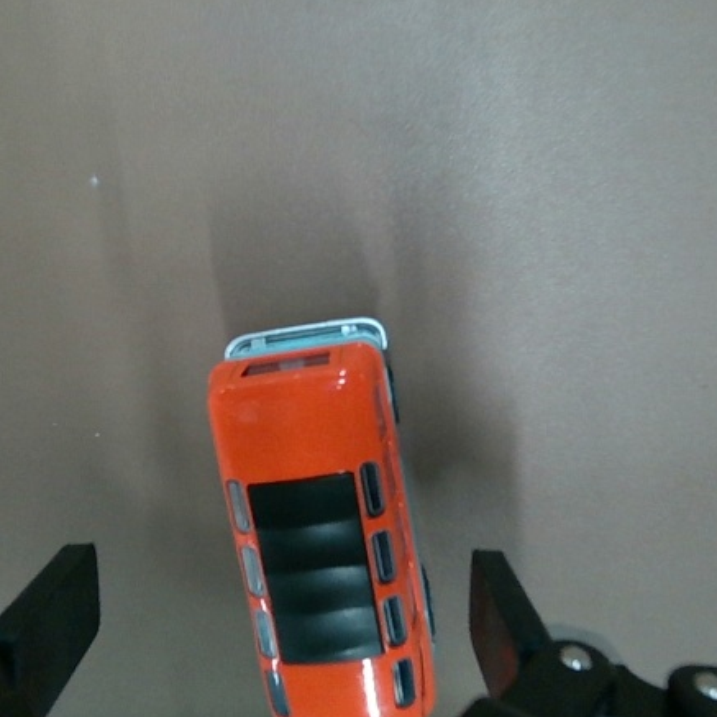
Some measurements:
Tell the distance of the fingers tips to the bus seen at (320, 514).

about 19 mm

